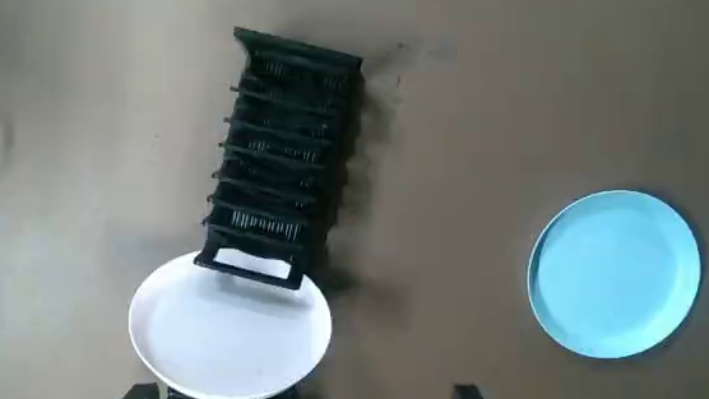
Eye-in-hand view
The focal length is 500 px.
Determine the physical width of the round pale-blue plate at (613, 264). approximately 185 millimeters
